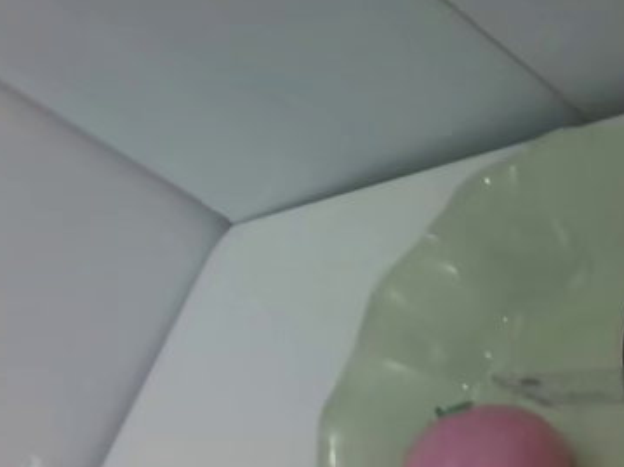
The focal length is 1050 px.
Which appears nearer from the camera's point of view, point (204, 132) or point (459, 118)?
point (459, 118)

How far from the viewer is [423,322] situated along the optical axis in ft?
1.62

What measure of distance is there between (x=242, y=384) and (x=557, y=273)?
0.30 metres

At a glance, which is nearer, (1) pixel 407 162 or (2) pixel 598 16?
(2) pixel 598 16

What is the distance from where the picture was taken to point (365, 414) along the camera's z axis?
0.48 m

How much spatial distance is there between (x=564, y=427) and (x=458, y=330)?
0.08 metres

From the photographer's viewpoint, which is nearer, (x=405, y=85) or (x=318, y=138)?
(x=405, y=85)

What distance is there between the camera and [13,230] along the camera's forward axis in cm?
82.6

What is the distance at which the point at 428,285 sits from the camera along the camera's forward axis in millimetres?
494

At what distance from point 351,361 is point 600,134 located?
0.521 feet

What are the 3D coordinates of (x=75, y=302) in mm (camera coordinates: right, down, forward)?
(-188, 55, 848)

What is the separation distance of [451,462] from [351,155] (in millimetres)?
352

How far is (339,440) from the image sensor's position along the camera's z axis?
1.551ft

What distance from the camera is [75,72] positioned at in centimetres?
75.8

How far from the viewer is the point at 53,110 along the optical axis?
831mm

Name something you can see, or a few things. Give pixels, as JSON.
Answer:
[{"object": "thin clear ruler", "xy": [576, 388]}]

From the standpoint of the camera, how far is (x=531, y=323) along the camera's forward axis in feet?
1.56

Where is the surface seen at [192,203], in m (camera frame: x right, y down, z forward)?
(-0.102, -0.025, 0.895)
